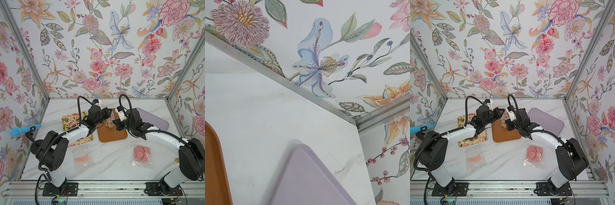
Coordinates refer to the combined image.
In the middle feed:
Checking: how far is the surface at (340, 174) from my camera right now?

About 527 millimeters.

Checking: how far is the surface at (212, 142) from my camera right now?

About 311 millimeters.

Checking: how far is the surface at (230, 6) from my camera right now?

About 405 millimeters.

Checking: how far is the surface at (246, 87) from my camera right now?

About 414 millimeters.

